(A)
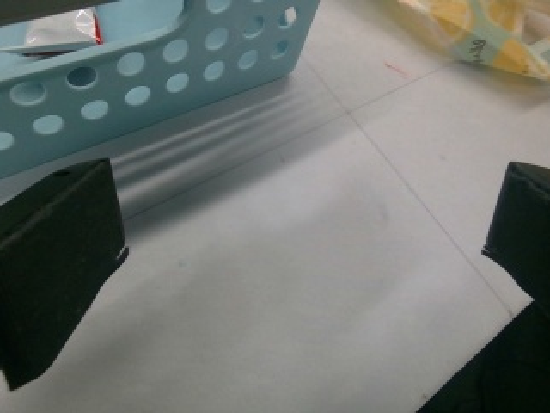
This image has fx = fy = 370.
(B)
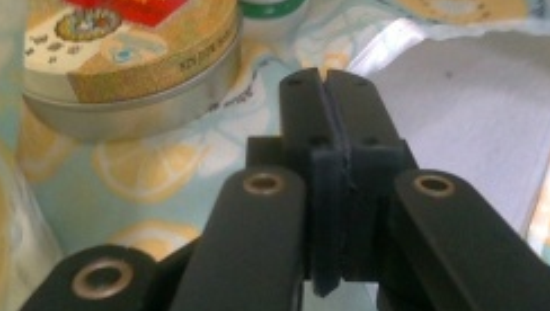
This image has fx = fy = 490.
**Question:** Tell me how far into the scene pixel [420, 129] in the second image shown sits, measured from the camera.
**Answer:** 17.9 cm

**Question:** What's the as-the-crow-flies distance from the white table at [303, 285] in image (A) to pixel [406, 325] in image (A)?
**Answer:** 4.1 cm

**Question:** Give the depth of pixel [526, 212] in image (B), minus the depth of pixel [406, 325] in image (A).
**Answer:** 3.9 cm

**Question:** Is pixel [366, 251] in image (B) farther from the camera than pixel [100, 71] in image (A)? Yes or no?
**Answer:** No

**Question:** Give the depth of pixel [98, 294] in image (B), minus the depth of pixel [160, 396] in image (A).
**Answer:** -5.7 cm

